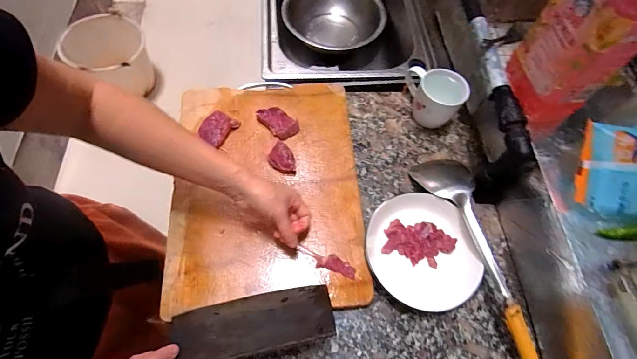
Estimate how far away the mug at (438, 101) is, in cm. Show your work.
Endpoints: (406, 85), (469, 85)
Real size ~ 11.4 cm
Size in pixels = 469 - 406 = 63 px
Focal length ~ 330 px
Distance from the camera = focal length * real size / size in pixels = 330 * 11.4 / 63 = 59.7 cm
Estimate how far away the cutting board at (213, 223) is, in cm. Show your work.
Endpoints: (333, 84), (333, 308)
Real size ~ 36.0 cm
Size in pixels = 308 - 84 = 224 px
Distance from the camera = focal length * real size / size in pixels = 330 * 36.0 / 224 = 53.0 cm
